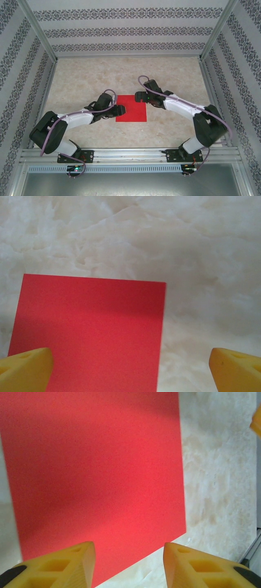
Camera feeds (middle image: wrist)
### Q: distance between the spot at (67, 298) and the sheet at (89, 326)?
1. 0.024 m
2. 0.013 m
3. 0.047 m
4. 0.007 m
3

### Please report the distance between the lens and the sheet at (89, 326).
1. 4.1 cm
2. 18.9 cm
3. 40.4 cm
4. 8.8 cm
2

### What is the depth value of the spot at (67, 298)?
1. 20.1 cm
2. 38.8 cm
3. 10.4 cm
1

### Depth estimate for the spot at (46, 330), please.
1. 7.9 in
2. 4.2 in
1

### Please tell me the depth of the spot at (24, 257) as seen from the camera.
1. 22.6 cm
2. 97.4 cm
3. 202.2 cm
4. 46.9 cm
1

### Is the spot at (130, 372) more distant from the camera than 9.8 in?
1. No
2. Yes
1

